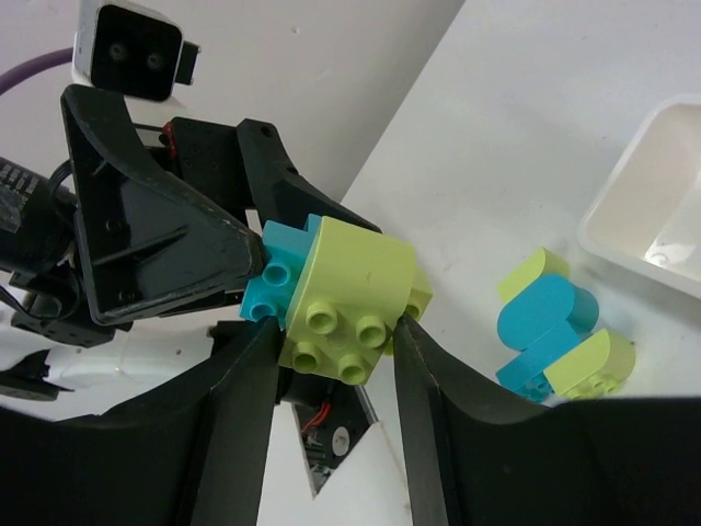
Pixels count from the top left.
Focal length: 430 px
estimated depth of the yellow-green brick at (353, 272) = 5.2 inches
estimated depth of the spot at (586, 205) = 12.8 inches
estimated depth of the spot at (337, 426) = 18.8 inches
estimated depth of the spot at (207, 502) = 2.9 inches
